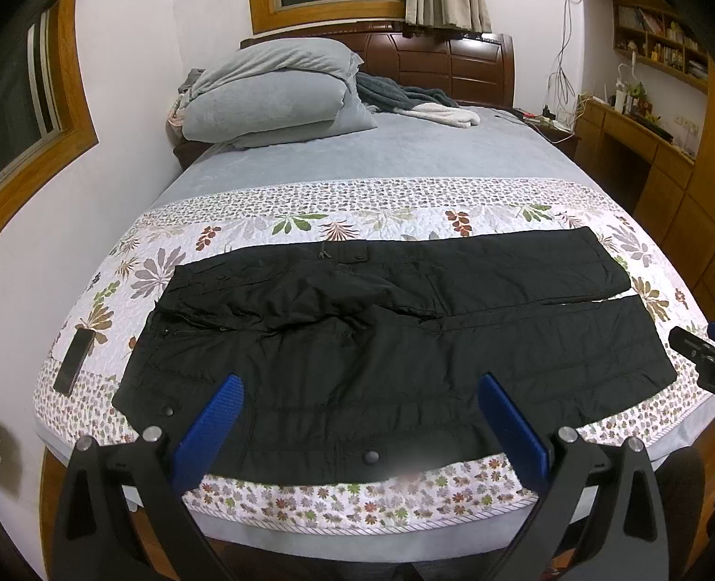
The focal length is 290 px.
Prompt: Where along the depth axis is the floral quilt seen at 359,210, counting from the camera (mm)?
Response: roughly 681 millimeters

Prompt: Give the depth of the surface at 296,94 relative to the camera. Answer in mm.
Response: roughly 883 millimeters

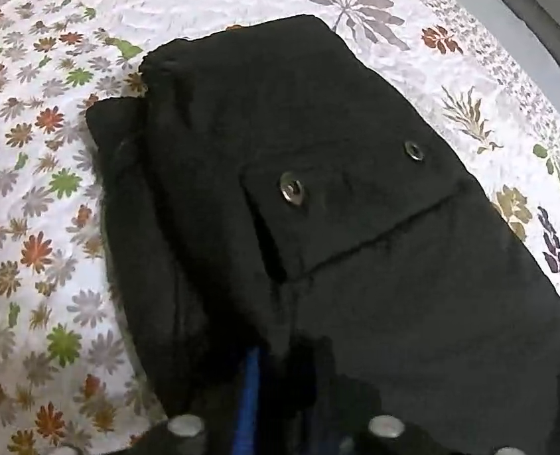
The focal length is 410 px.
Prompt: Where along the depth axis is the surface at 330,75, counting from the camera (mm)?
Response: roughly 197 millimeters

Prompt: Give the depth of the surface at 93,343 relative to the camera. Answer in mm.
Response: roughly 132 millimeters

